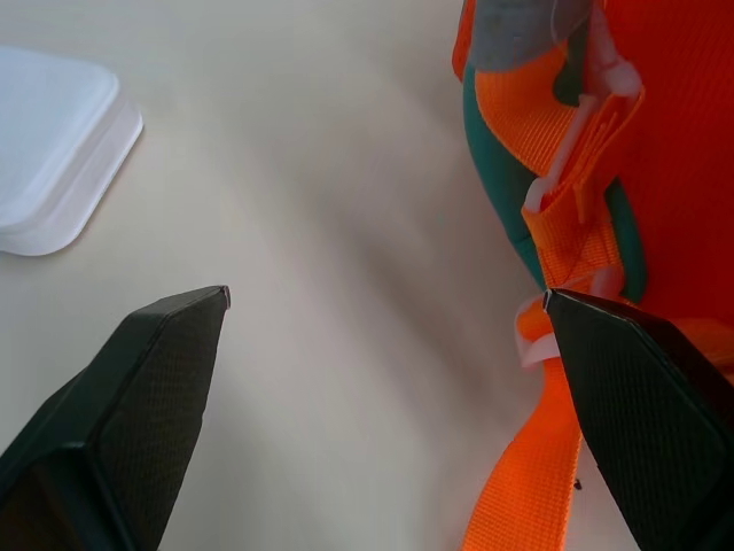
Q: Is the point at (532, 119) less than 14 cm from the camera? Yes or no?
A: yes
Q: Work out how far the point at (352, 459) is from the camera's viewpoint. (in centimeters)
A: 13.5 cm
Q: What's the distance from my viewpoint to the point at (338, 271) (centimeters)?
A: 16.9 cm
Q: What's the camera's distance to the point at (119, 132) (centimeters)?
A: 19.2 cm
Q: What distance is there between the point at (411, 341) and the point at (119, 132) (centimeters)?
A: 15.1 cm
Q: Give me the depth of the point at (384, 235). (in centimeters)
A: 17.5 cm
